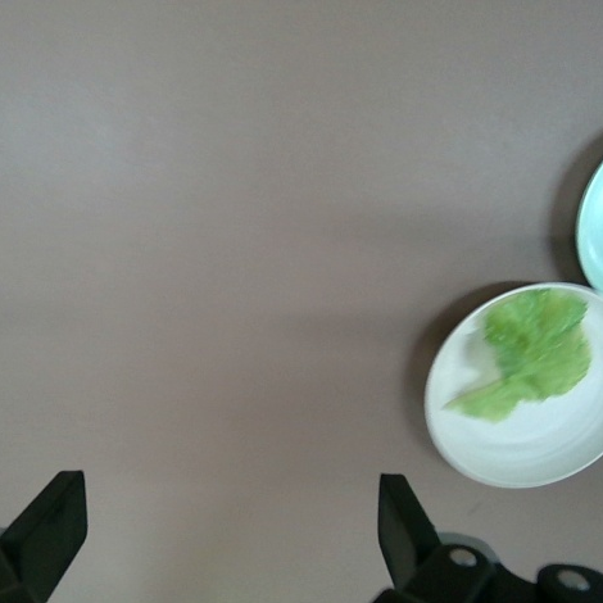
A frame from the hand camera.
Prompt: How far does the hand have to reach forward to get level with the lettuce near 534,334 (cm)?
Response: 33.8 cm in the pointing direction.

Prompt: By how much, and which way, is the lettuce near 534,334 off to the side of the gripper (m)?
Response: Estimate: 0.284 m to the right.

